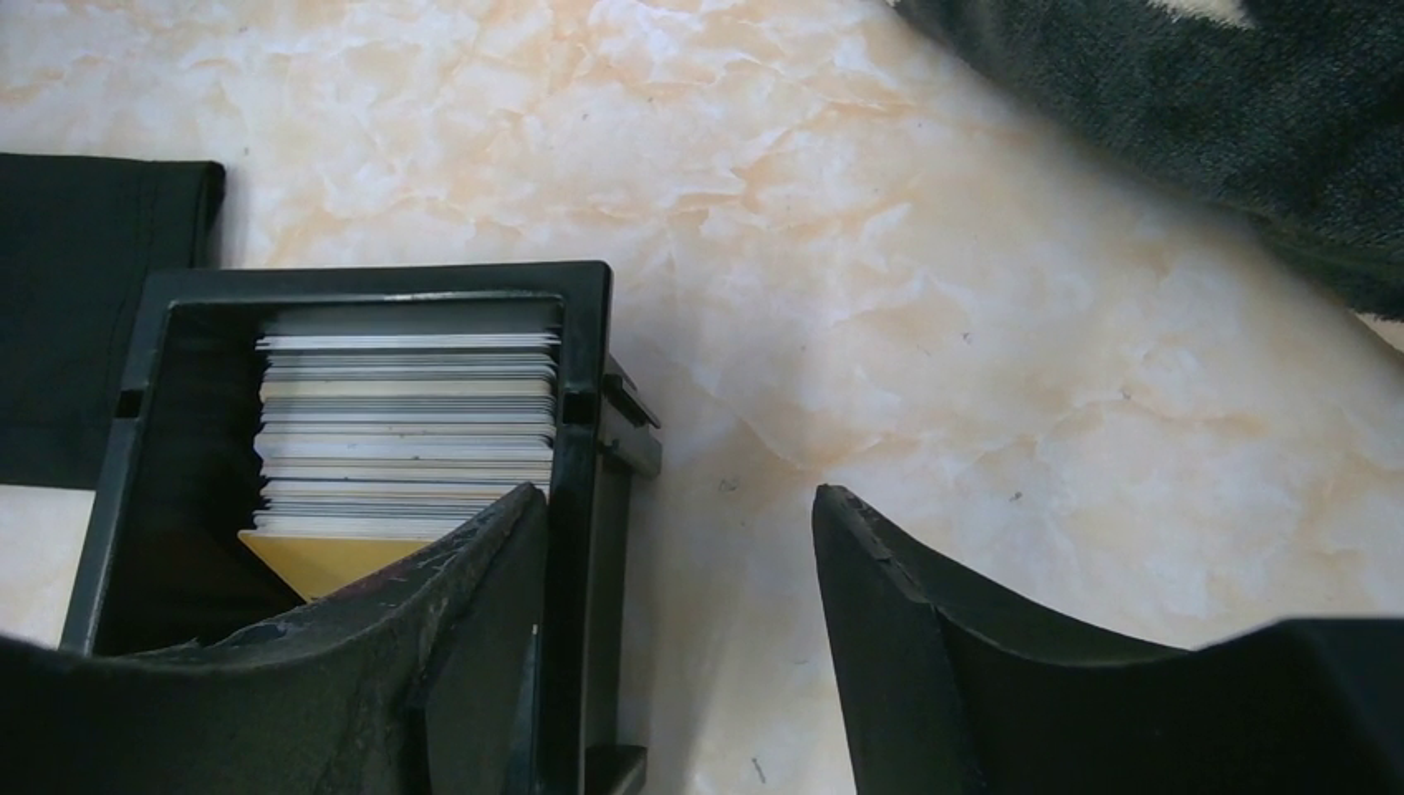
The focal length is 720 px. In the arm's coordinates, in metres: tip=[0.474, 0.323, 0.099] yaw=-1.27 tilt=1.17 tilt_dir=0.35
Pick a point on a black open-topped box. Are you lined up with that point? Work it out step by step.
Black open-topped box: pixel (173, 587)
Going straight down, the gripper lands at: (719, 541)
Offset right in the picture: about -0.130 m
Offset up in the picture: about -0.016 m
Picture right, in the arm's axes = (cos(yaw), sin(yaw)) = (cos(-1.27), sin(-1.27)) = (0.296, -0.955)
Picture up, in the arm's axes = (-sin(yaw), cos(yaw)) = (0.955, 0.296)
Move = offset right * picture right + offset up * picture up = -0.130 * (0.296, -0.955) + (-0.016) * (0.955, 0.296) = (-0.054, 0.119) m
Target = tip + move = (0.474, 0.323) + (-0.054, 0.119) = (0.420, 0.442) m
Length of the move = sqrt((-0.054)^2 + 0.119^2) = 0.131 m
Lined up (within 0.02 m)? 0.131 >= 0.02, so no
